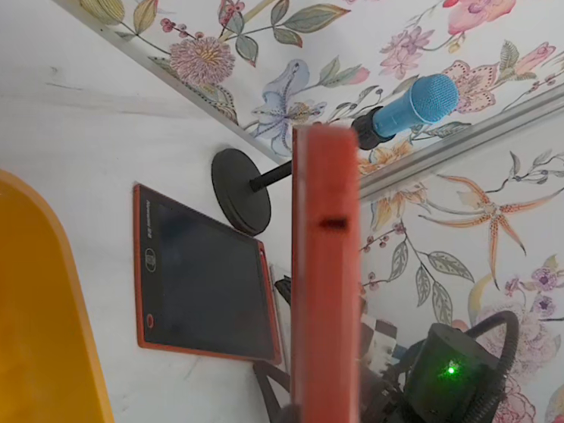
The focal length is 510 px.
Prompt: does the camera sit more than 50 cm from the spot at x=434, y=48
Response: yes

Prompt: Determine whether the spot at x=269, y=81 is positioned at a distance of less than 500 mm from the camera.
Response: no

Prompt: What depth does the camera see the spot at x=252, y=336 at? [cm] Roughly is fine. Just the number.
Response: 58

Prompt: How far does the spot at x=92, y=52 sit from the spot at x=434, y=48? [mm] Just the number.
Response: 466

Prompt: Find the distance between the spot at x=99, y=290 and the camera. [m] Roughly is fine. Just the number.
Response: 0.42

